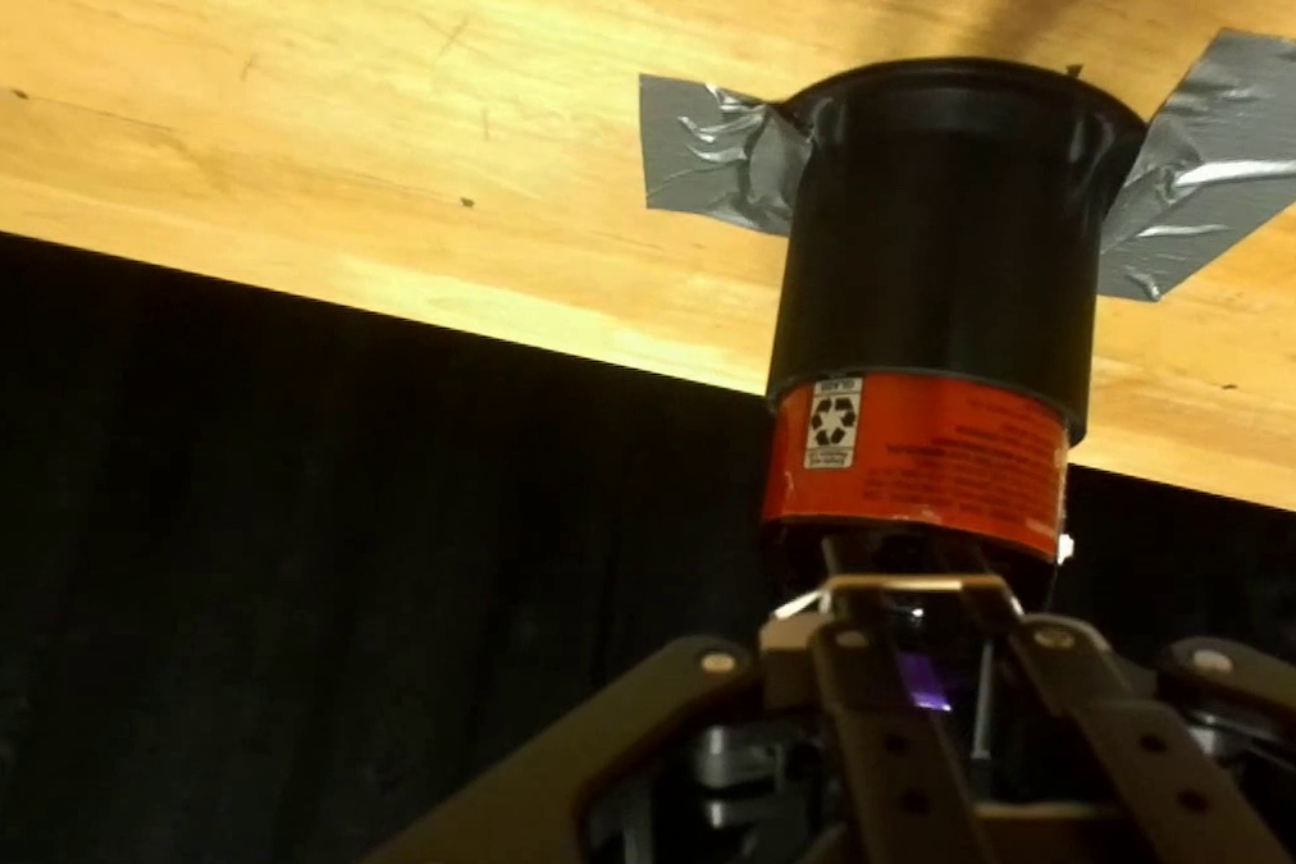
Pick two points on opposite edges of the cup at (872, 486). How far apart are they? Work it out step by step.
True span ≈ 6.7 cm
Opposite edges: (766, 481), (1063, 495)
Apparent span = sqrt((1063 - 766)^2 + (495 - 481)^2) = 297 px
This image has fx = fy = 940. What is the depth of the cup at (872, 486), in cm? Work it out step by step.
Depth = focal length * true span / apparent span = 940 * 6.7 / 297 = 21.2 cm
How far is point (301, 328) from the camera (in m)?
0.60
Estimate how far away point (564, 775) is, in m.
0.10
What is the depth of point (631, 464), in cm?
66.2
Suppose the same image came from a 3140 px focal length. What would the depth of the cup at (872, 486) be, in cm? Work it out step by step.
Depth = focal length * true span / apparent span = 3140 * 6.7 / 297 = 70.8 cm
